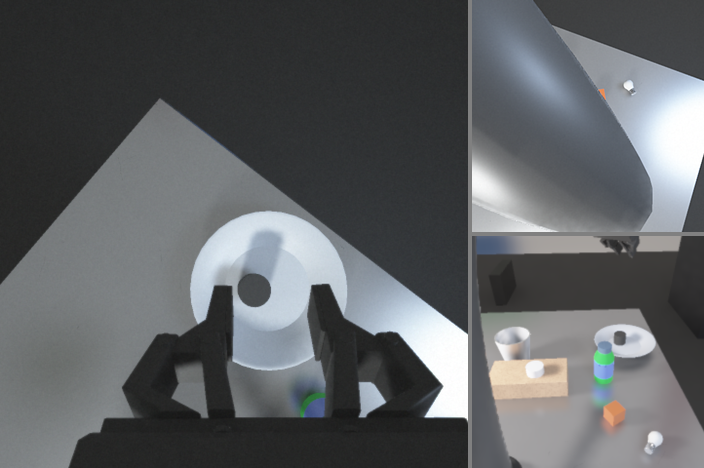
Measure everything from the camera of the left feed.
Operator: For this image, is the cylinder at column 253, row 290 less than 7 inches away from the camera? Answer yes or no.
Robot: no
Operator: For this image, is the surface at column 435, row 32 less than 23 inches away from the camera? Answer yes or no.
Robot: no
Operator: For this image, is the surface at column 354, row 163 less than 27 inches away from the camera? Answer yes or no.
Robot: no
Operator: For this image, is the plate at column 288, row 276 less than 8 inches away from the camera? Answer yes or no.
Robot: no
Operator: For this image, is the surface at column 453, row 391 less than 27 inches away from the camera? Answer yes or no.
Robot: yes
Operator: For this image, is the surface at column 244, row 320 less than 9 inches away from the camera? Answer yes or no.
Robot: no
